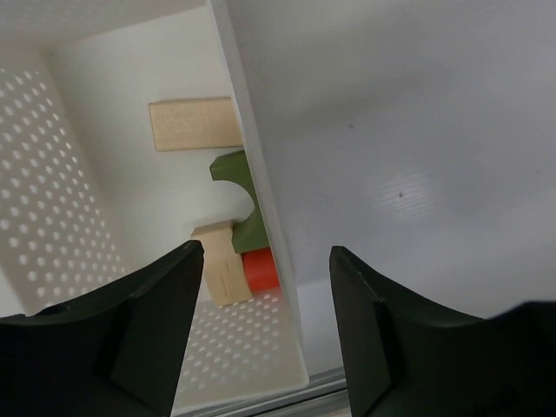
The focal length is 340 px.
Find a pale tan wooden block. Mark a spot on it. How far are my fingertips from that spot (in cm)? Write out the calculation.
Where the fingertips would meet: pixel (264, 249), depth ~ 14.9 cm
Pale tan wooden block: pixel (195, 123), depth ~ 21.6 cm
Ahead = object depth - fingertip depth = 21.6 - 14.9 = 6.7 cm
Right of the fingertips ~ -4.6 cm
Down from the fingertips ~ -7.2 cm
Straight-line distance = sqrt(ahead**2 + right**2 + down**2) = sqrt(6.7**2 + (-4.6)**2 + (-7.2)**2) = 10.9 cm
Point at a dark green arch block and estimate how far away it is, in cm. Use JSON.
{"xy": [230, 167], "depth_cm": 21.3}
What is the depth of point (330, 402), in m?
0.310
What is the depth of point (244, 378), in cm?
19.2
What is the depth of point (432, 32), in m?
0.212
